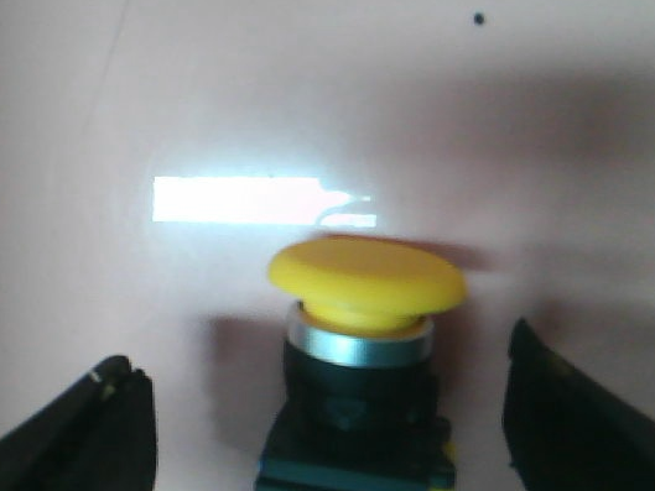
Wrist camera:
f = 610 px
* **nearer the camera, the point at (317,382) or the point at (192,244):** point at (317,382)
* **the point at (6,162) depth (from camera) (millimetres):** 153
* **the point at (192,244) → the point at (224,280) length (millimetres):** 12
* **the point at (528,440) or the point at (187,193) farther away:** point at (187,193)
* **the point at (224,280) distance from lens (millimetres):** 149
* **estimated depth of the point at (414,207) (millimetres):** 141
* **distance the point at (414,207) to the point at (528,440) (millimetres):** 56
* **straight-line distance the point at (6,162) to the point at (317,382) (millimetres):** 99
